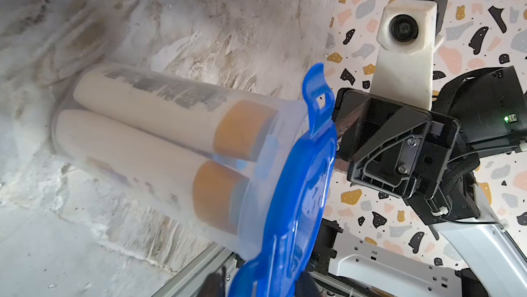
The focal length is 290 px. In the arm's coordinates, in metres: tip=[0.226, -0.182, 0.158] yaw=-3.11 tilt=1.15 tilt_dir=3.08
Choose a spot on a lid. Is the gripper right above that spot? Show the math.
Lid: at (263, 285)
Going straight down, the gripper lands at: (262, 287)
Error right in the picture ~ -0.001 m
Error up in the picture ~ 0.002 m
Picture right, in the arm's axes = (cos(yaw), sin(yaw)) = (cos(-3.11), sin(-3.11)) = (-1.000, -0.032)
Picture up, in the arm's axes = (-sin(yaw), cos(yaw)) = (0.032, -1.000)
Move = error right * picture right + error up * picture up = -0.001 * (-1.000, -0.032) + 0.002 * (0.032, -1.000) = (0.001, -0.002) m
Target = tip + move = (0.226, -0.182) + (0.001, -0.002) = (0.227, -0.184) m
Length of the move = sqrt(0.001**2 + (-0.002)**2) = 0.002 m
Lined up (within 0.02 m)? 0.002 < 0.02, so yes
